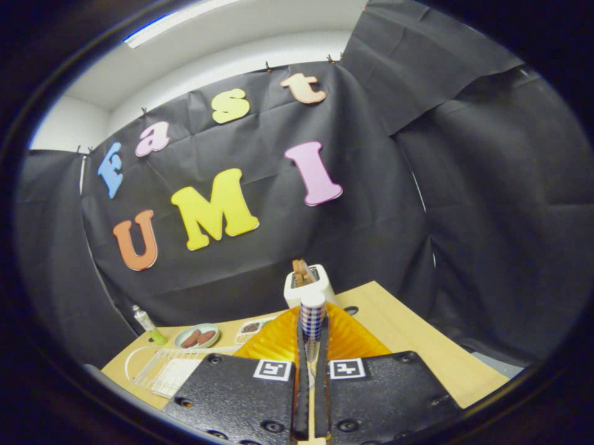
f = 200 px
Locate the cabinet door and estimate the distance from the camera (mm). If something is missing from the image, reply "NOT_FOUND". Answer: NOT_FOUND
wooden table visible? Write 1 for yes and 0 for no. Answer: 1
